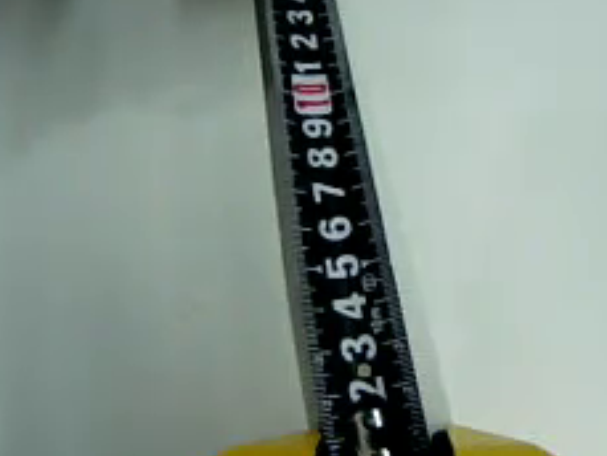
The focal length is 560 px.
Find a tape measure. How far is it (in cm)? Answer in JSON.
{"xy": [353, 340], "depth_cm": 11.9}
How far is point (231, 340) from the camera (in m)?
0.14
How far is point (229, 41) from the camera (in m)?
0.18
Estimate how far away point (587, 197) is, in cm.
14.9
